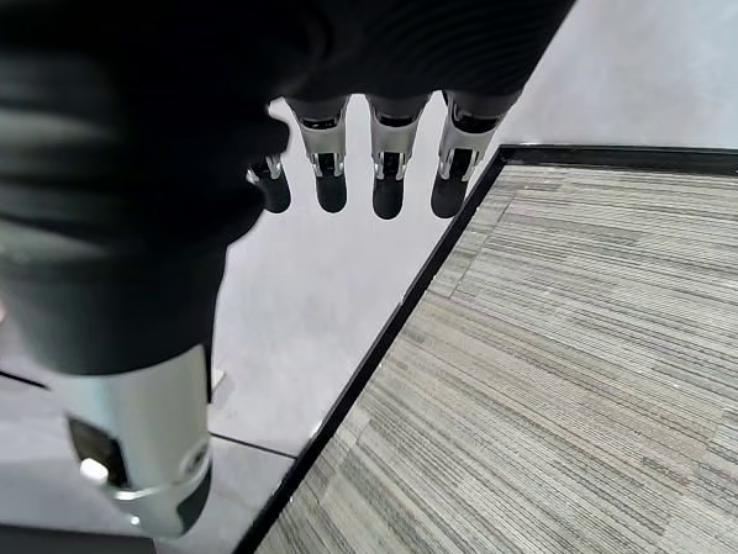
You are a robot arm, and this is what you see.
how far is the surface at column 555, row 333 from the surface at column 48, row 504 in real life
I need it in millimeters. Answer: 874 millimeters
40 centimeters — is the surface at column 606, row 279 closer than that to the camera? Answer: no
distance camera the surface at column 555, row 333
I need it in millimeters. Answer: 712 millimeters
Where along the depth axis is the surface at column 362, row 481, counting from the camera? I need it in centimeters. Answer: 76.1 centimeters
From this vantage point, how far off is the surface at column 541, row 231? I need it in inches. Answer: 33.4 inches
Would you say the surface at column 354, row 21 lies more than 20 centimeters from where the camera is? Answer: no
